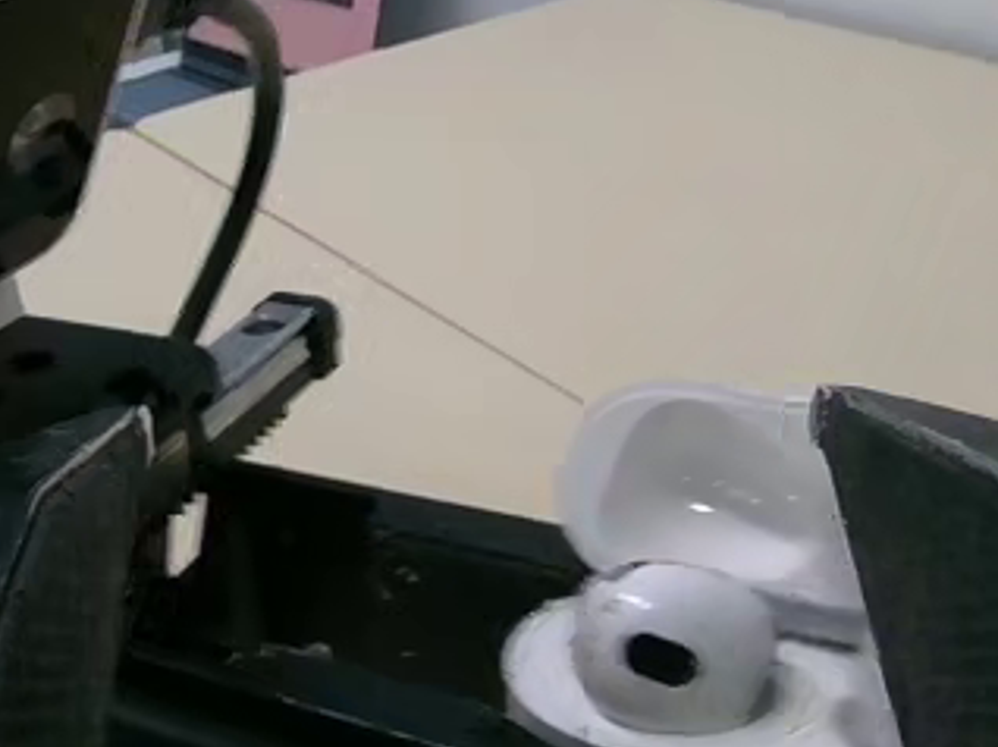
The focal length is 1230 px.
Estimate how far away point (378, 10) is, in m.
1.013
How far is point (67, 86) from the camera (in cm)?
12.2
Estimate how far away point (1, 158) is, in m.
0.121
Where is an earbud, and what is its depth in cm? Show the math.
Location: (673, 641)
Edge pixels: (575, 648), (773, 648)
Span in pixels = 773 - 575 = 198 px
Physical span ~ 1.5 cm
Depth = focal length * physical span / span in pixels = 1230 * 1.5 / 198 = 9.3 cm
